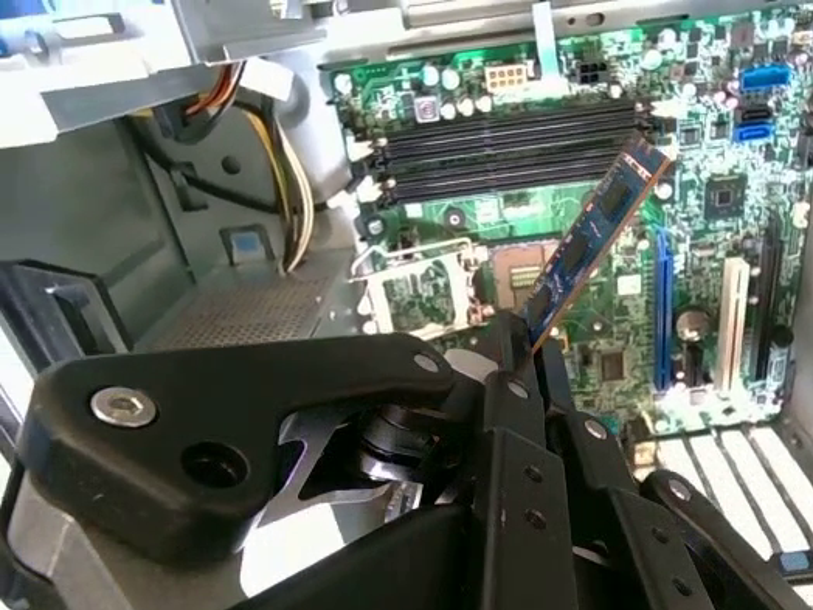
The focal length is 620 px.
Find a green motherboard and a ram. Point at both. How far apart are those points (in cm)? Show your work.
Green motherboard: pixel (621, 374), depth ≈ 38.7 cm
Ram: pixel (598, 236), depth ≈ 14.4 cm
Gap across the image ≈ 6.5 cm
Depth gap = 38.7 − 14.4 = 24.3 cm
Straight-line distance = √(gap across the image² + depth gap²) = √(6.5² + 24.3²) = 25.2 cm
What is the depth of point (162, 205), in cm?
33.4
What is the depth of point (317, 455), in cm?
9.8
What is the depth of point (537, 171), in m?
0.32
